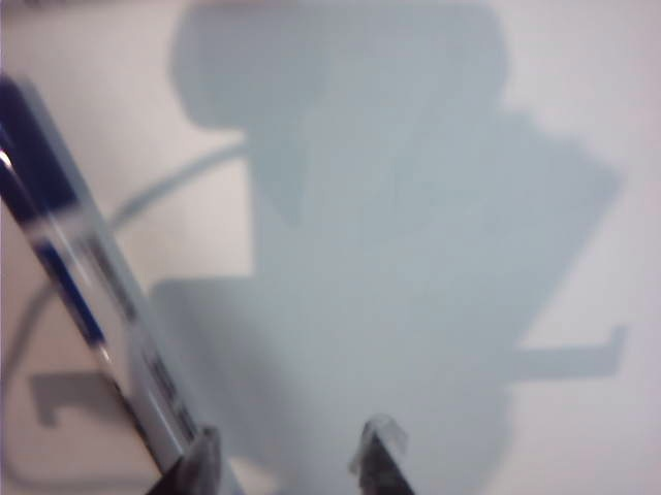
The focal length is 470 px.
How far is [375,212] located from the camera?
13.5 centimetres

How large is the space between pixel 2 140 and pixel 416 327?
12.1 cm

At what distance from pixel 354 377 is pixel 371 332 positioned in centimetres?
1.7

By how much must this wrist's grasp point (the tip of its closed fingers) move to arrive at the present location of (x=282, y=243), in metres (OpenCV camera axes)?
(-0.007, -0.038, 0.039)

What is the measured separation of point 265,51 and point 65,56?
0.048 metres

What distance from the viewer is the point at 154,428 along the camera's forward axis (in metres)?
0.135

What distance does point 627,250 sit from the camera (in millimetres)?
147

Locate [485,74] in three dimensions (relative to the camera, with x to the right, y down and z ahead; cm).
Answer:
(3.9, -4.5, 12.4)

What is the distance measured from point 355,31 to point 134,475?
0.152 m

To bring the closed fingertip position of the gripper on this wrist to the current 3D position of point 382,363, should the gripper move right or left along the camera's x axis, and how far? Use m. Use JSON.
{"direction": "right", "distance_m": 0.024}

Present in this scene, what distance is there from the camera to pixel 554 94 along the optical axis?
128 mm

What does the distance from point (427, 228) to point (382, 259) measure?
16 mm

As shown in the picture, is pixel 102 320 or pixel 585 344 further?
pixel 585 344

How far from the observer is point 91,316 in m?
0.122

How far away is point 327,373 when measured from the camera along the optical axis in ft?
0.496

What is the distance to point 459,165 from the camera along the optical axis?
0.132m

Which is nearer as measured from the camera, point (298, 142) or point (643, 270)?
point (298, 142)

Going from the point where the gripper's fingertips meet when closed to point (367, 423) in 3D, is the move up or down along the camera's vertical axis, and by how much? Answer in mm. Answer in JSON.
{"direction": "down", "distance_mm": 23}

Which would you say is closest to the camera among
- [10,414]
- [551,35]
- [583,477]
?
[551,35]

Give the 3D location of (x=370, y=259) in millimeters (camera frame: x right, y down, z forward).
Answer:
(10, 4, 140)

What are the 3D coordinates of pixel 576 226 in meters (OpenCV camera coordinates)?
(0.073, -0.006, 0.143)

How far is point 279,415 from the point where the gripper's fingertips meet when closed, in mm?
62

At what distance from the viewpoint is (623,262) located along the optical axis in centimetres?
14.9

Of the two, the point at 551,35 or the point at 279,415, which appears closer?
the point at 551,35

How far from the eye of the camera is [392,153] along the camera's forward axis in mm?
129

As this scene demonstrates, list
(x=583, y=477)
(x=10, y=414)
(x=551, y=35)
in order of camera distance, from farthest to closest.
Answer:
(x=583, y=477), (x=10, y=414), (x=551, y=35)
